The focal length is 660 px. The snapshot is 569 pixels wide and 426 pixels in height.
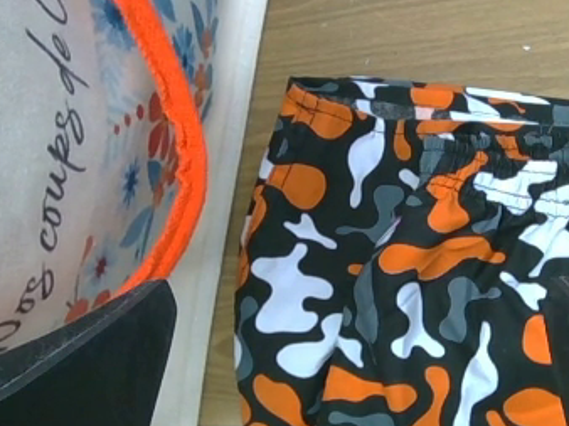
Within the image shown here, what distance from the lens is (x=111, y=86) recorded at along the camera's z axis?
0.26 m

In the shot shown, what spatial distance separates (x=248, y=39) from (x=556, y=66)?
0.600 feet

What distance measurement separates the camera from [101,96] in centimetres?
25.0

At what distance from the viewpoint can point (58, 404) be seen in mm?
103

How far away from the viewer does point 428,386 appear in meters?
0.32

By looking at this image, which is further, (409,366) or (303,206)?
(303,206)

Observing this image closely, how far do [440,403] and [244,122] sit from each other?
0.20 m

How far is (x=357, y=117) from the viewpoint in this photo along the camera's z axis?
1.180ft

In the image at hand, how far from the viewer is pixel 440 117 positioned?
353mm

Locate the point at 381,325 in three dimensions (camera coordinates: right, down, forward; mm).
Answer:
(47, 54, 315)

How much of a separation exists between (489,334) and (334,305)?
0.08 meters

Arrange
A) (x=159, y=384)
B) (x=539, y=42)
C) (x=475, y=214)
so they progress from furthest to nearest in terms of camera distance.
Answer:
(x=539, y=42) → (x=475, y=214) → (x=159, y=384)

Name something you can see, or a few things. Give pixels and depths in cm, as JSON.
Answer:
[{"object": "camouflage shorts", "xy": [514, 359], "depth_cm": 29.3}]

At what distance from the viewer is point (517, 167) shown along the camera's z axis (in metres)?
0.31

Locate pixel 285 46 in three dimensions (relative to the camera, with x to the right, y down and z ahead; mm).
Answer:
(1, -101, 405)

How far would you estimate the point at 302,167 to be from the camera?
0.36m

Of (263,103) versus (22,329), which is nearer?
(22,329)

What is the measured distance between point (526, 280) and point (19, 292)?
0.693 feet
